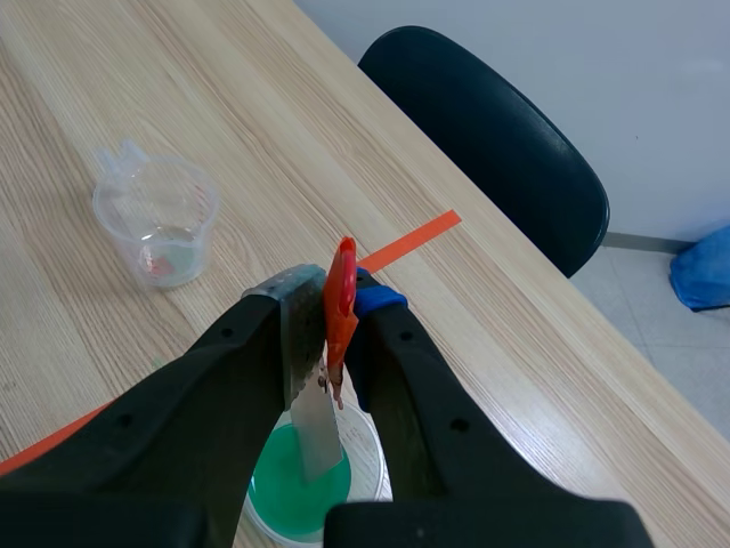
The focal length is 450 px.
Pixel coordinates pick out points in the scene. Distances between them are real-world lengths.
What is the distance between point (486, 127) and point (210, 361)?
59.6cm

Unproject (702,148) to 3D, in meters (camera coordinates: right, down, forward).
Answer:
(0.952, -0.354, 1.268)

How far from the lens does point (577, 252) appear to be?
55.6cm

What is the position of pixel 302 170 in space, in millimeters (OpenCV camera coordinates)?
(-81, -119, 526)

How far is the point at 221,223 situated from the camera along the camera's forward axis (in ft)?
1.514

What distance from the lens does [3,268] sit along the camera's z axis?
14.88 inches

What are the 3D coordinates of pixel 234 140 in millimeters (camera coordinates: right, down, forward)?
(-161, -153, 521)

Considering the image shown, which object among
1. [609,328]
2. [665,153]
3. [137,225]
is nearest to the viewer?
[137,225]

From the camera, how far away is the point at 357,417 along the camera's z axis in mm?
394

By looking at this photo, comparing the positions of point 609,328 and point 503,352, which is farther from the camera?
point 609,328

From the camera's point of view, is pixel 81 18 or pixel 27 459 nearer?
pixel 27 459

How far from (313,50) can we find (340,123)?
5.92 inches

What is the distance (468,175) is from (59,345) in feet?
1.670

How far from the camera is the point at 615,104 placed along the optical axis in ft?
3.637

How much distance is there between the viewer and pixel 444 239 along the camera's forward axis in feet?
1.748

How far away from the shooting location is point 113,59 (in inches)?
20.99

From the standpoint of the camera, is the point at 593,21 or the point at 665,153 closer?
the point at 593,21

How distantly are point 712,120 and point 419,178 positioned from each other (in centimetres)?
108.8

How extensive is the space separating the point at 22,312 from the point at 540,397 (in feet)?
1.583

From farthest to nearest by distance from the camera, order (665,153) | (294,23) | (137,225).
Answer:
1. (665,153)
2. (294,23)
3. (137,225)

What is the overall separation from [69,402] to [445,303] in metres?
0.353

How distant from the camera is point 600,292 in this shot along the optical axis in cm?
154.9

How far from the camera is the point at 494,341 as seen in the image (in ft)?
1.569
